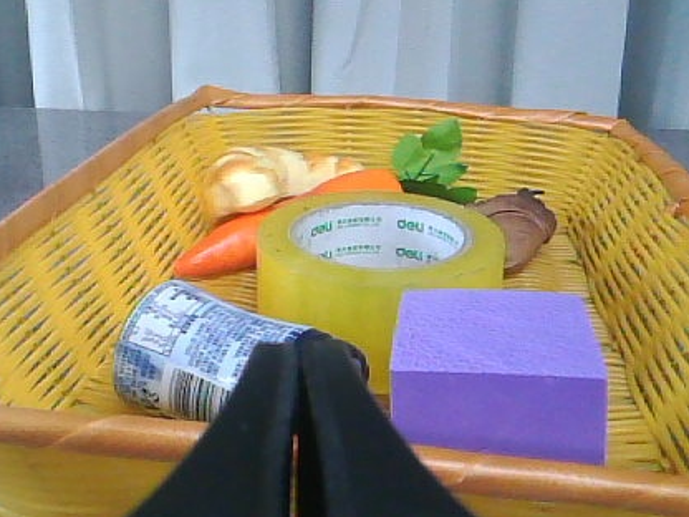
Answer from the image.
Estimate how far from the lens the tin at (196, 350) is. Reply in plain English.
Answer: Somewhere near 28.8 cm.
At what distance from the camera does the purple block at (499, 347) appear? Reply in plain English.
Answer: Roughly 25.4 cm from the viewpoint.
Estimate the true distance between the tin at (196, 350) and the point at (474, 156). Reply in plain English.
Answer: ~29.2 cm
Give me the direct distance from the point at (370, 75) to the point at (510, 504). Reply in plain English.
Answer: Roughly 57.7 cm in a straight line.
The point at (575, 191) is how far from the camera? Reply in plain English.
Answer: That's 50.6 cm.
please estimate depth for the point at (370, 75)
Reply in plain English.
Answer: It's about 73.2 cm away.
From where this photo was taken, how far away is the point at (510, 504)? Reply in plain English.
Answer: I'd say 20.1 cm.
